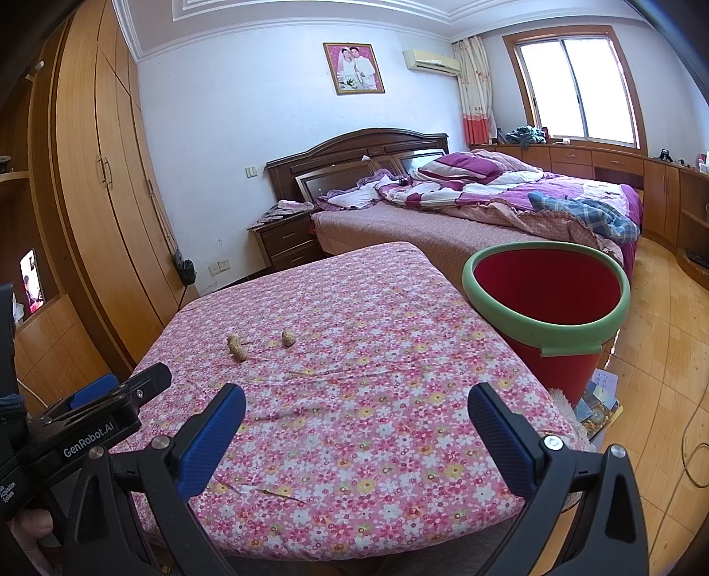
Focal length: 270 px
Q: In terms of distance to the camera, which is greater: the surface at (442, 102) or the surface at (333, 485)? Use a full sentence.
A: Between the surface at (442, 102) and the surface at (333, 485), the object deeper in the scene is the surface at (442, 102).
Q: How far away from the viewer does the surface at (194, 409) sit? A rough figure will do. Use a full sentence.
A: The surface at (194, 409) lies at roughly 262 mm from the camera.
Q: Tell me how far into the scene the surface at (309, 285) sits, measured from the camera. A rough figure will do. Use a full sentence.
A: The surface at (309, 285) appears at a camera distance of 492 mm.
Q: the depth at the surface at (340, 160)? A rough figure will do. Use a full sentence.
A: From the look of it, the surface at (340, 160) is 2232 mm from the camera.
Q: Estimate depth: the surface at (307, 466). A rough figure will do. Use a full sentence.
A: The distance from the camera to the surface at (307, 466) is 183 mm.
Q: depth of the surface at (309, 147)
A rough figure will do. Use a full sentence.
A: The image puts the surface at (309, 147) at a depth of 2100 mm.
